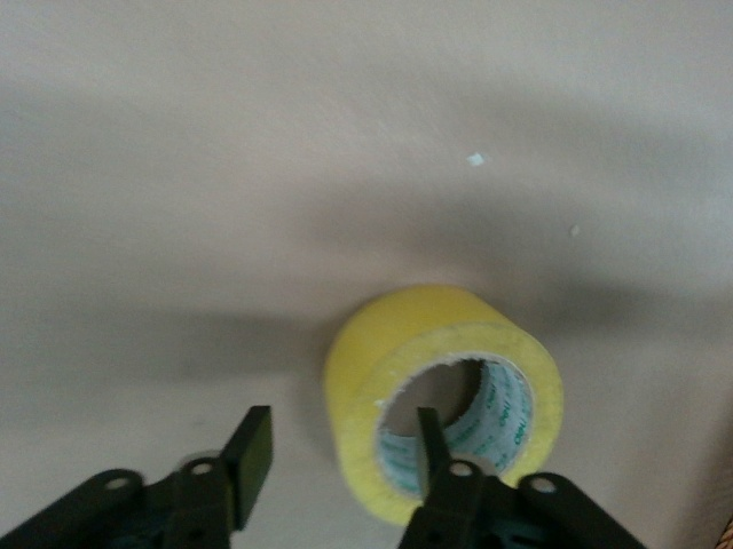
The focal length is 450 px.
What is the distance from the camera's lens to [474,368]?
0.245 m

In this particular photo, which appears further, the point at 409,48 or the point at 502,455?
the point at 502,455

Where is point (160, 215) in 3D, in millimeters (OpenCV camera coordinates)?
(-88, -27, 187)

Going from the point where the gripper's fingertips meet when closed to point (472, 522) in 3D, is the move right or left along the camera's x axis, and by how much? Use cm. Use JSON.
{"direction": "right", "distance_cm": 3.1}

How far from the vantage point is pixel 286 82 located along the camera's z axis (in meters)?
0.183

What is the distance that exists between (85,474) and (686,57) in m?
0.364

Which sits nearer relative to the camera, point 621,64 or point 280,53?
point 280,53

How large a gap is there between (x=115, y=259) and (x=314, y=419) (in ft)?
0.406

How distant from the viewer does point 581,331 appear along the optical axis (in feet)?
0.859

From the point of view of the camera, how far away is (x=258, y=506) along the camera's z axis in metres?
0.243

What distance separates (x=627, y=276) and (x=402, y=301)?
0.145m

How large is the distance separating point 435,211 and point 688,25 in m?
0.157

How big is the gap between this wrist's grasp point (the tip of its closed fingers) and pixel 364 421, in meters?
0.019

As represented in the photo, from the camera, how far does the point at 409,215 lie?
0.213m

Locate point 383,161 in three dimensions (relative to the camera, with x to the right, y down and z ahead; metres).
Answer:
(0.006, -0.054, 0.202)

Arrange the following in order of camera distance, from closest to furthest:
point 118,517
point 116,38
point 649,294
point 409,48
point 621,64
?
point 118,517, point 116,38, point 409,48, point 621,64, point 649,294

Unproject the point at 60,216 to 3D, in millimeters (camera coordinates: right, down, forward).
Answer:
(-125, -25, 177)

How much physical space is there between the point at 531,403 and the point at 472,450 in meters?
0.048

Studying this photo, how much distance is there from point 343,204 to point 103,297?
0.368ft

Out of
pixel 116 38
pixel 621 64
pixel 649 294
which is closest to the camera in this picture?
pixel 116 38

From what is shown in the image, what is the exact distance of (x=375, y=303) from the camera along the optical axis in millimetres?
217

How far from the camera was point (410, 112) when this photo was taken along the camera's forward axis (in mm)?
199

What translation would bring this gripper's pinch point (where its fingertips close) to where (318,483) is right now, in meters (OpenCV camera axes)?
(-0.018, 0.053, 0.084)

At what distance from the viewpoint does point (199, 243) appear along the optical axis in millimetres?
194

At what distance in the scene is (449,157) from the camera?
209 millimetres

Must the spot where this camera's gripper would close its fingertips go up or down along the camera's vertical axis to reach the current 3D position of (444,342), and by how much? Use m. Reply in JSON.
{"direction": "up", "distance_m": 0.037}

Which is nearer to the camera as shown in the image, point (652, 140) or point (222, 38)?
point (222, 38)
